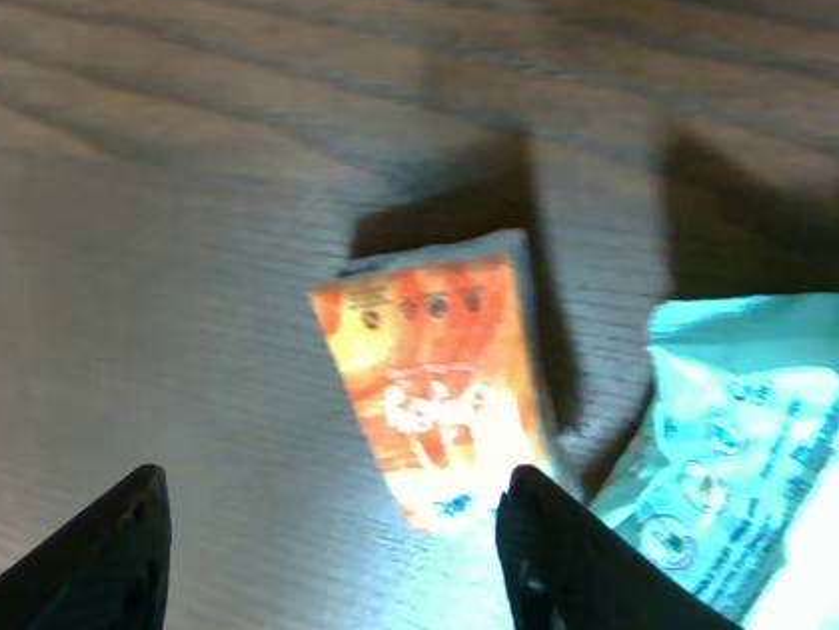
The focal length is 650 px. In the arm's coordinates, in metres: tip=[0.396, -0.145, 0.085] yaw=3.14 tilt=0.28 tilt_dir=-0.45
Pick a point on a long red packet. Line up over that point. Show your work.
Long red packet: at (422, 313)
Spot straight below the gripper: (394, 334)
Error right in the image ≈ 0.007 m
Error up in the image ≈ 0.006 m
Image right, in the arm's axes = (cos(yaw), sin(yaw)) = (cos(3.14), sin(3.14)) = (-1.000, 0.002)
Image up, in the arm's axes = (-sin(yaw), cos(yaw)) = (-0.002, -1.000)
Move = error right * image right + error up * image up = 0.007 * (-1.000, 0.002) + 0.006 * (-0.002, -1.000) = (-0.007, -0.006) m
New position = tip + move = (0.396, -0.145) + (-0.007, -0.006) = (0.389, -0.151) m
Length of the move = sqrt((-0.007)^2 + (-0.006)^2) = 0.009 m
Lined up before moving (within 0.02 m)? 0.009 < 0.02, so yes
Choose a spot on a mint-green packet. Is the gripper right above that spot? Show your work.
Mint-green packet: at (782, 493)
Spot straight below the gripper: (394, 334)
Error right in the image ≈ 0.083 m
Error up in the image ≈ -0.022 m
Image right, in the arm's axes = (cos(yaw), sin(yaw)) = (cos(3.14), sin(3.14)) = (-1.000, 0.002)
Image up, in the arm's axes = (-sin(yaw), cos(yaw)) = (-0.002, -1.000)
Move = error right * image right + error up * image up = 0.083 * (-1.000, 0.002) + (-0.022) * (-0.002, -1.000) = (-0.083, 0.022) m
New position = tip + move = (0.396, -0.145) + (-0.083, 0.022) = (0.313, -0.123) m
Length of the move = sqrt((-0.083)^2 + 0.022^2) = 0.086 m
Lined up (within 0.02 m)? 0.086 >= 0.02, so no
